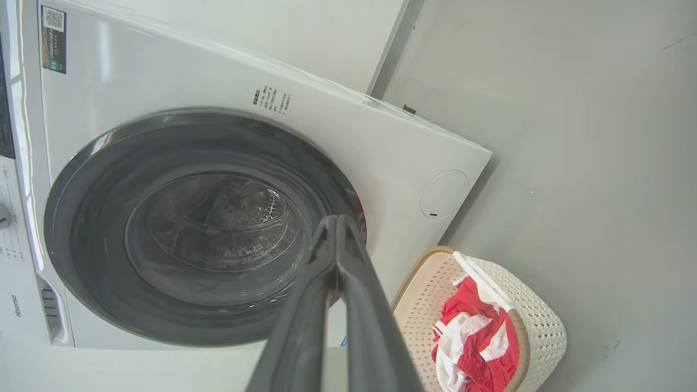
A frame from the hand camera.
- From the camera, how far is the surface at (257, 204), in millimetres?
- 494 mm
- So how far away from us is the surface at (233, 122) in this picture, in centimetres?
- 34.6 cm
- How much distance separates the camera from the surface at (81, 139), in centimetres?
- 32.1 cm
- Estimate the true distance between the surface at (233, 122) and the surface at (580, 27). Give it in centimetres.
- 58.4 cm
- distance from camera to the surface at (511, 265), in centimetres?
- 46.6 cm
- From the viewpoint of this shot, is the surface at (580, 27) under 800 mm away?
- yep
